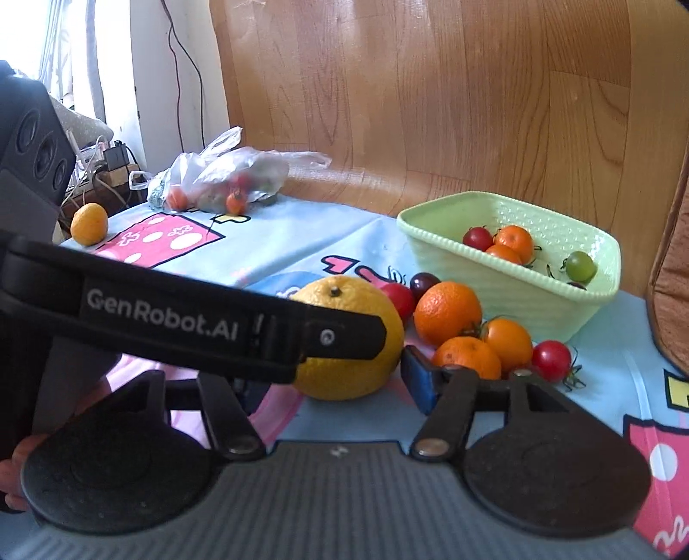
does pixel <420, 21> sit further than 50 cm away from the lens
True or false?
false

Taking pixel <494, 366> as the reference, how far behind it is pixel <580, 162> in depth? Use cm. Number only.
10.7

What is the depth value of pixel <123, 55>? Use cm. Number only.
50.0

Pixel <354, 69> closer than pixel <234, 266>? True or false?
false

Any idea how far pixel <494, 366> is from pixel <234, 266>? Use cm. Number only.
23.3

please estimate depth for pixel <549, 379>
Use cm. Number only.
14.4

